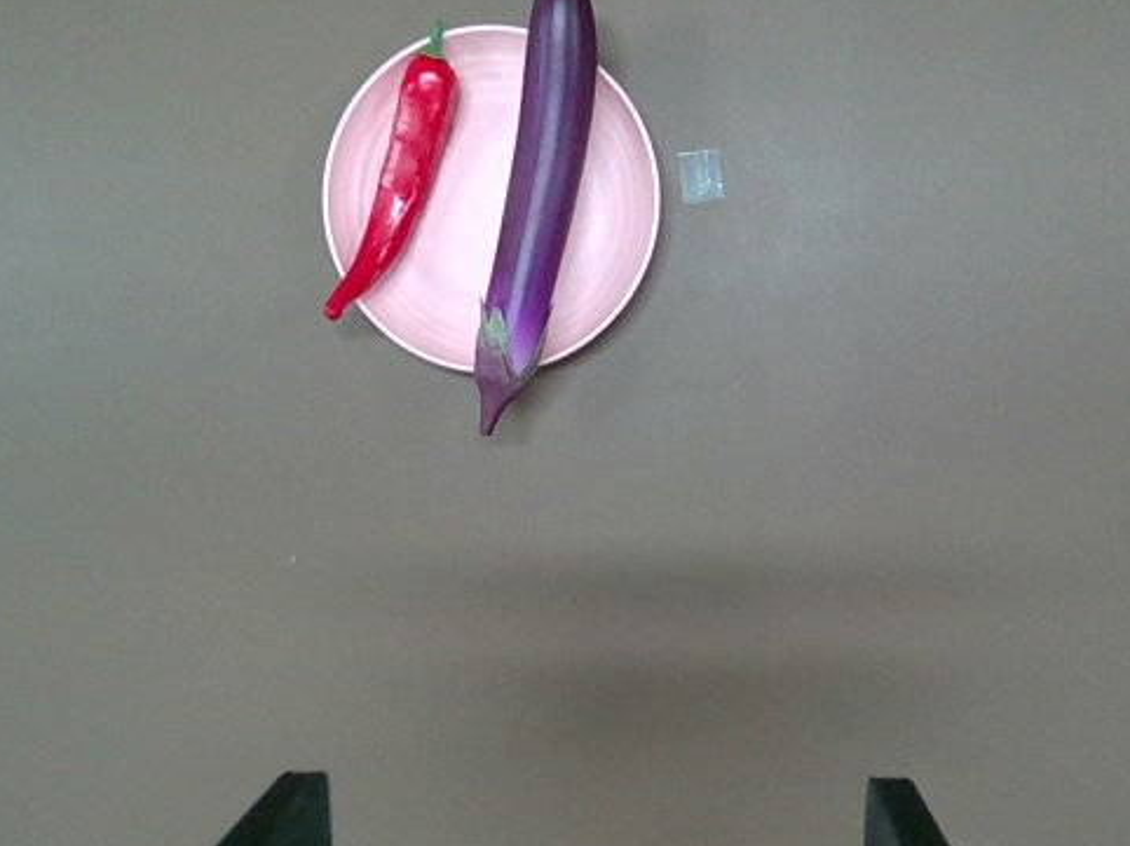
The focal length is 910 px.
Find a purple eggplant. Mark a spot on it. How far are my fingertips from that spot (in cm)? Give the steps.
Where the fingertips would meet: at (602, 794), depth ≈ 16.4 cm
Purple eggplant: at (561, 31), depth ≈ 47.6 cm
Forward = object depth − fingertip depth = 47.6 − 16.4 = 31.2 cm
Right of the fingertips ≈ -4.1 cm
Down from the fingertips ≈ -28.3 cm
Straight-line distance = √(forward² + right² + down²) = √(31.2² + (-4.1)² + (-28.3)²) = 42.3 cm
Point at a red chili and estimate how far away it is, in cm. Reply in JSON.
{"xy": [430, 87], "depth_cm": 51.4}
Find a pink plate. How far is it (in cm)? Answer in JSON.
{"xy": [425, 301], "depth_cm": 55.1}
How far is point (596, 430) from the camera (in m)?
0.56
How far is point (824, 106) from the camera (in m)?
0.53
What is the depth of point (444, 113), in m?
0.52
